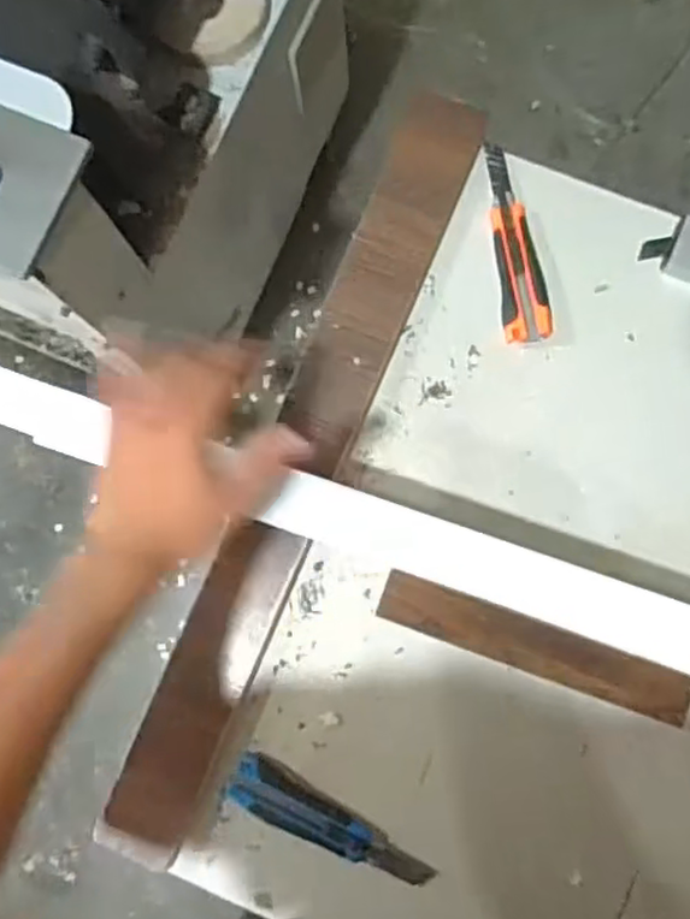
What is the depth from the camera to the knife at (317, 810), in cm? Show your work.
Edges: (235, 770), (424, 885)
Physical span parallel to the image plane ≈ 18.3 cm
Span in the image = √((424 - 235)² + (885 - 770)²) = 221 px
Focal length ≈ 810 px
Distance from the camera = focal length × physical span / span in the image = 810 × 18.3 / 221 = 67.1 cm
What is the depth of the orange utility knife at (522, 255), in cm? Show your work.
Edges: (496, 146), (529, 343)
Physical span parallel to the image plane ≈ 18.1 cm
Span in the image = √((529 - 496)² + (343 - 146)²) = 200 px
Distance from the camera = focal length × physical span / span in the image = 810 × 18.1 / 200 = 73.3 cm
